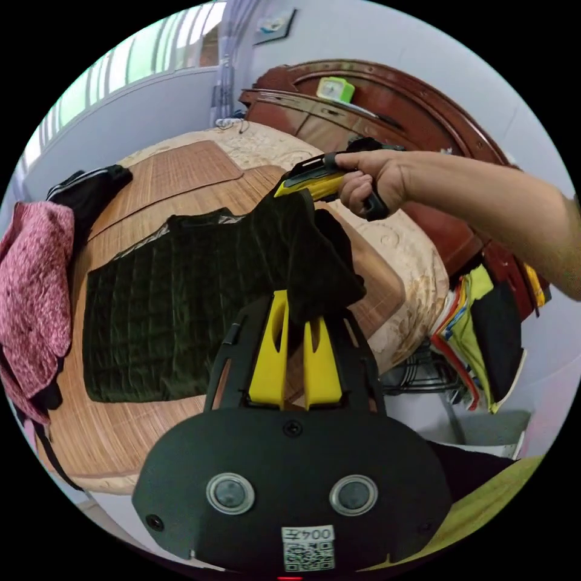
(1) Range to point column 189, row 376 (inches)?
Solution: 10.3 inches
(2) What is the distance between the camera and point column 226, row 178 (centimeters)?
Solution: 57.2 centimeters
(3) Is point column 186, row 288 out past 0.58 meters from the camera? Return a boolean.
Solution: False
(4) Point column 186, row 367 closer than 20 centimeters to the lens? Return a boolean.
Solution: False
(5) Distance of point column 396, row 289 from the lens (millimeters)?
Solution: 481 millimeters
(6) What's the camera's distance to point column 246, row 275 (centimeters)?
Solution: 36.5 centimeters
